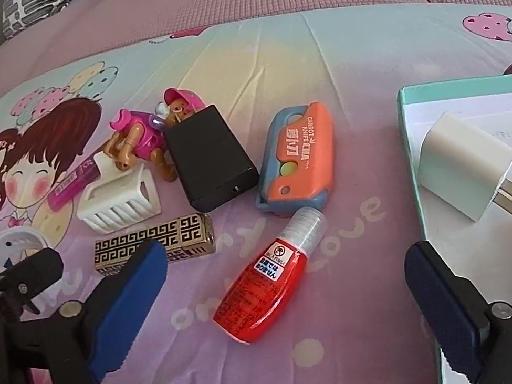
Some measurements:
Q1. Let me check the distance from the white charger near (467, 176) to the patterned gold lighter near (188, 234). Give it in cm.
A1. approximately 15cm

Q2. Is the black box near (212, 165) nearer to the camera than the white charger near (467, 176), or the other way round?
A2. the white charger

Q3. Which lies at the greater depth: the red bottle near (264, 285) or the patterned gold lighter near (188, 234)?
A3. the patterned gold lighter

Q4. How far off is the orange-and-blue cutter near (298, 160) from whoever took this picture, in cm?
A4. approximately 18cm

